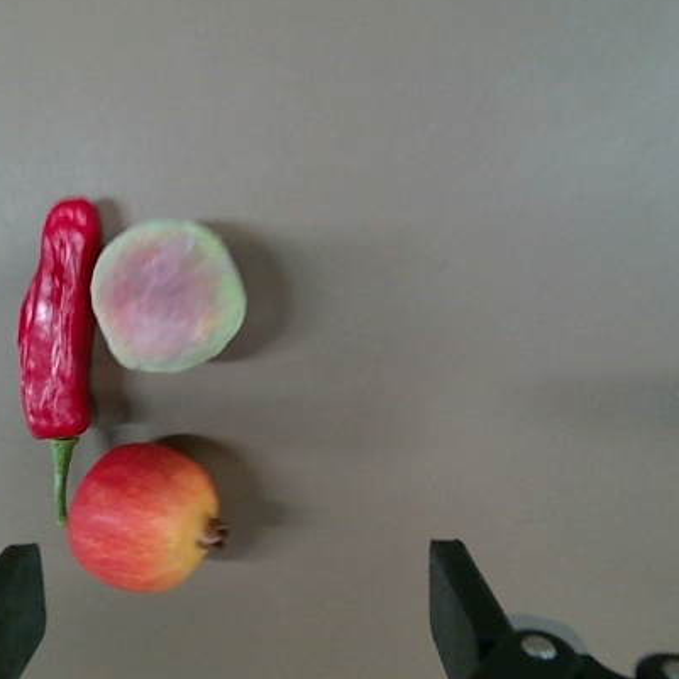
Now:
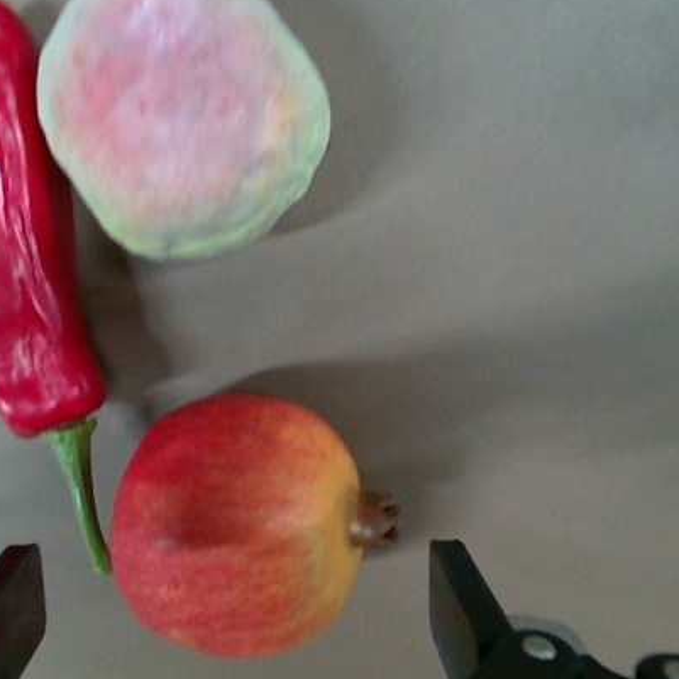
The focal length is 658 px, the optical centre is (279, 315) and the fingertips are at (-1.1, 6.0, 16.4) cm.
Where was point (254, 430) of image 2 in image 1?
[160, 470]
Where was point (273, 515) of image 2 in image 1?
[156, 517]
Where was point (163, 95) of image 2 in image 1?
[150, 305]
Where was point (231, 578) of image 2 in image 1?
[126, 543]
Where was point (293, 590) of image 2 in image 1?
[156, 558]
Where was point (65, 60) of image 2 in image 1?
[109, 273]
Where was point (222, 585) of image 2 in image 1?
[120, 546]
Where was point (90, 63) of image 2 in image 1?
[120, 280]
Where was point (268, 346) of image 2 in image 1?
[188, 421]
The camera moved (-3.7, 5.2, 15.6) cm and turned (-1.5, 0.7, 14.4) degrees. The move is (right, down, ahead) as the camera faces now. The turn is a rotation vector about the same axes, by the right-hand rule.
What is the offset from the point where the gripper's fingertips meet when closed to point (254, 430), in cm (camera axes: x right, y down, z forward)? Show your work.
Same point in image 1: (160, 470)
Lens distortion: small
With the camera's turn undone = (160, 470) rotated by (1.5, -0.7, -14.4) degrees = (193, 478)
Shift in x = 193 − 254 = -61 px
Pixels from centre = 193 − 279 = -86 px
Depth = (focal length × move right − pixels from centre × move ahead) ÷ shift = (658 × (-3.7) − (-86) × 15.6) ÷ (-61) = (-2434.6 − (-1341.6)) ÷ (-61) = -1093 ÷ (-61) = 17.9 cm
Right of the camera = (x − centre x) × depth ÷ focal length = (254 − 279) × 17.9 ÷ 658 = -0.7 cm
Down from the camera = (y − centre y) × depth ÷ focal length = (430 − 315) × 17.9 ÷ 658 = 3.1 cm
From the fingertips = (right, down, depth) − fingertips = (-0.7, 3.1, 17.9) − (-1.1, 6.0, 16.4) = (0.4, -2.9, 1.5) cm
Would closing now pinch that exact spot? no
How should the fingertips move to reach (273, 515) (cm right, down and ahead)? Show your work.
Same point in image 1: (156, 517)
Lens distortion: small
With the camera's turn undone = (156, 517) rotated by (1.5, -0.7, -14.4) degrees = (200, 524)
Shift in x = 200 − 273 = -73 px
Pixels from centre = 200 − 279 = -79 px
Depth = (focal length × move right − pixels from centre × move ahead) ÷ shift = (658 × (-3.7) − (-79) × 15.6) ÷ (-73) = (-2434.6 − (-1232.4)) ÷ (-73) = -1202.2 ÷ (-73) = 16.5 cm
Right of the camera = (x − centre x) × depth ÷ focal length = (273 − 279) × 16.5 ÷ 658 = -0.2 cm
Down from the camera = (y − centre y) × depth ÷ focal length = (515 − 315) × 16.5 ÷ 658 = 5.0 cm
From the fingertips = (right, down, depth) − fingertips = (-0.2, 5.0, 16.5) − (-1.1, 6.0, 16.4) = (0.9, -1.0, 0.1) cm
Would closing now pinch that exact spot? yes
